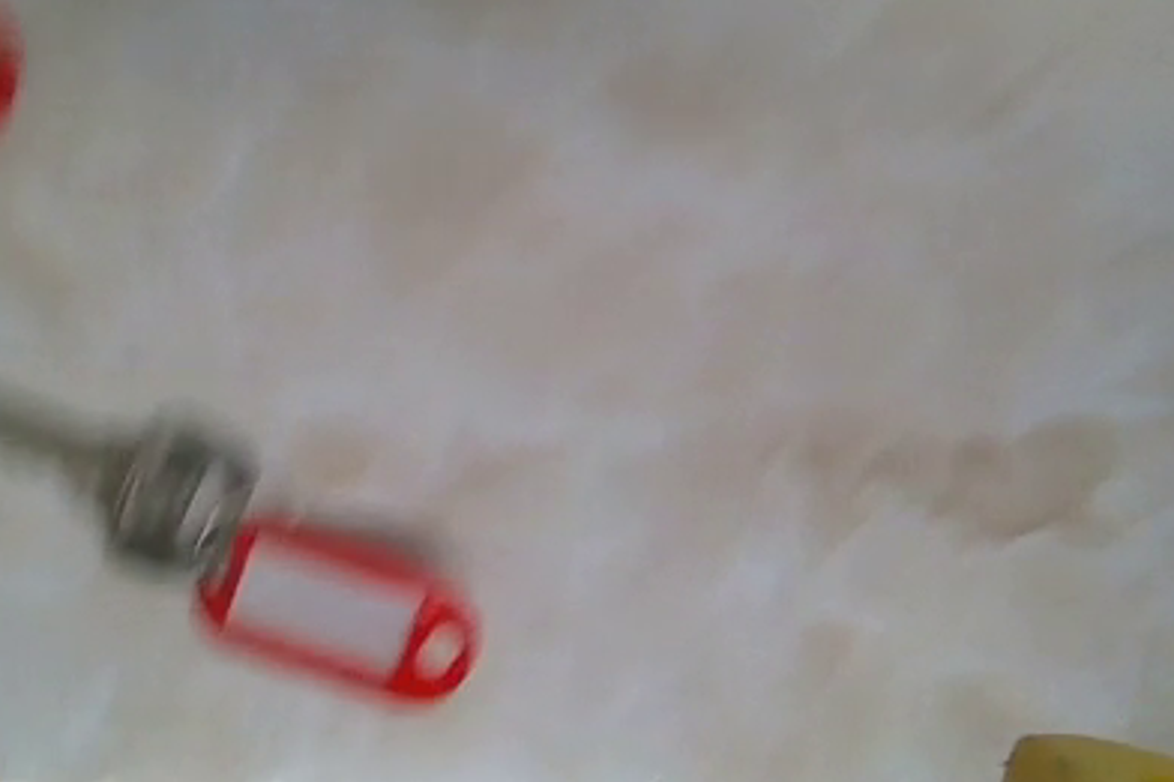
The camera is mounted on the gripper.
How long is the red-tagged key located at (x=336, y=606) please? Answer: 4.5cm
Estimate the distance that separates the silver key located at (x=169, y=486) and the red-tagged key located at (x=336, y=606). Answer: 3.5cm
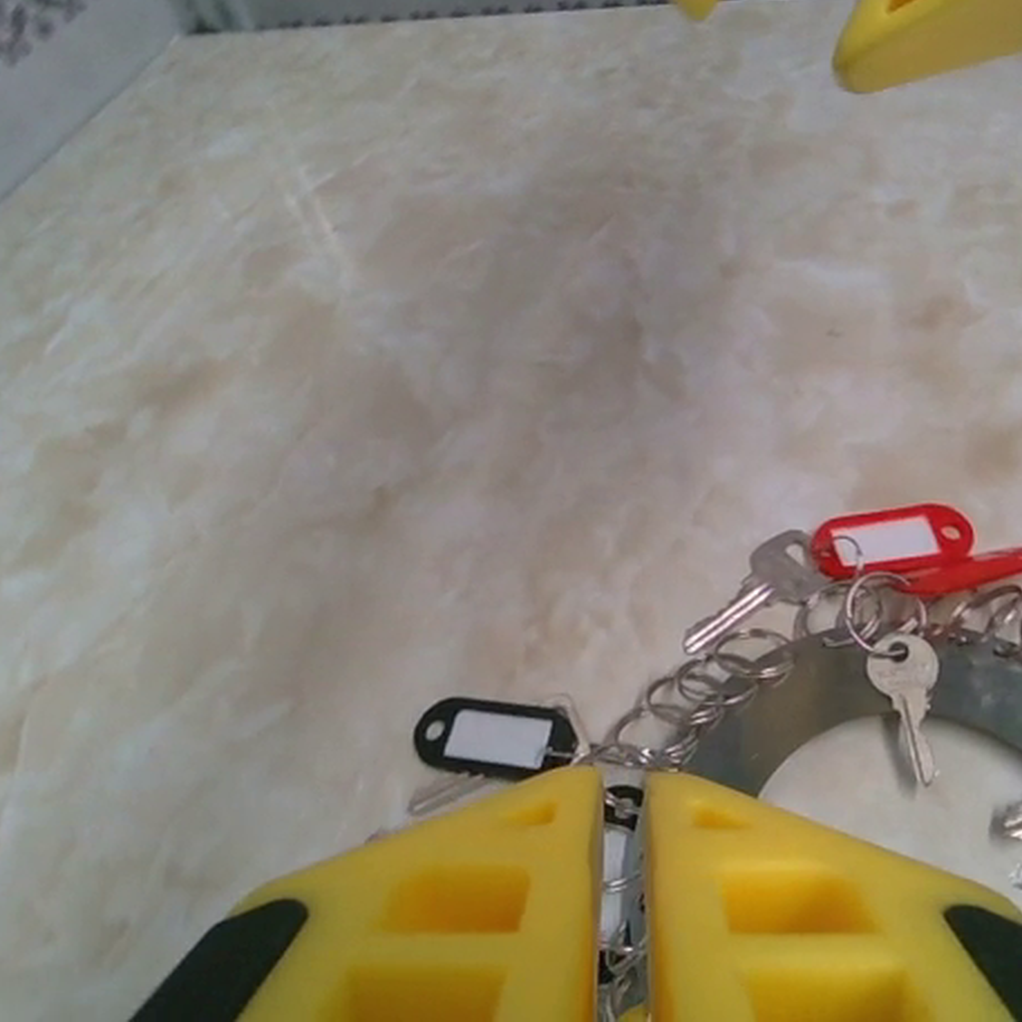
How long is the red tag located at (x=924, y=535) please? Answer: 4.8cm
